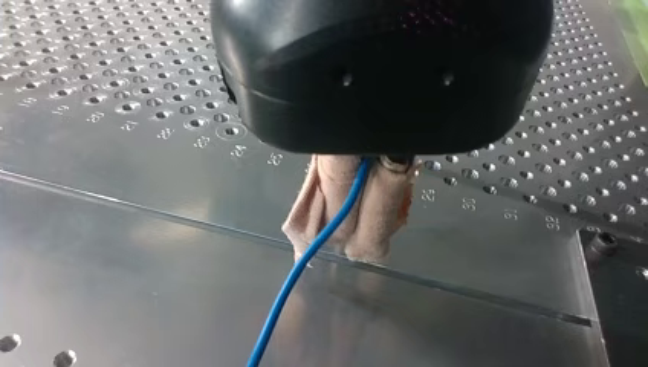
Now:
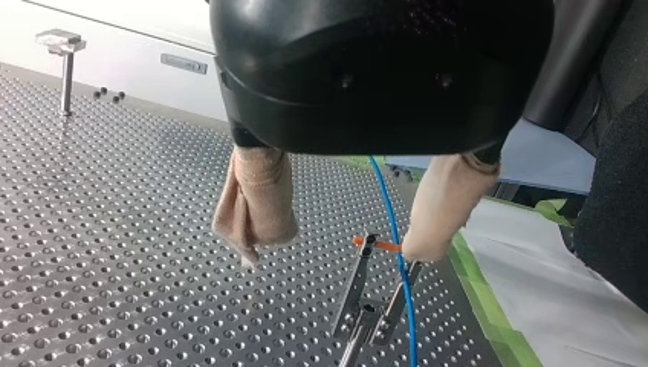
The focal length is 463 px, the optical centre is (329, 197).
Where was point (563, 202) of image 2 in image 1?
out of view
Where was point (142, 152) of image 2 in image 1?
out of view
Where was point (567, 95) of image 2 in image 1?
out of view
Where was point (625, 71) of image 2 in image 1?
out of view
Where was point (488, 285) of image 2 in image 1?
out of view
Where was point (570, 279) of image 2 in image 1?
out of view
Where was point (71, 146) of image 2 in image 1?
out of view
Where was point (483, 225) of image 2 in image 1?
out of view
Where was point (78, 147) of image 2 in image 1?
out of view
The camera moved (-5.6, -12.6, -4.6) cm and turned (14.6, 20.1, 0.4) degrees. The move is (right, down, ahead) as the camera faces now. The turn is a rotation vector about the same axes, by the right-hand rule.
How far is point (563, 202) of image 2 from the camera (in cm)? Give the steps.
Same point in image 1: out of view, so can't triangulate
Depth by eye ≈ 96.8 cm
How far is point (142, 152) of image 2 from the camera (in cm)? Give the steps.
Same point in image 1: out of view, so can't triangulate
Depth by eye ≈ 62.3 cm
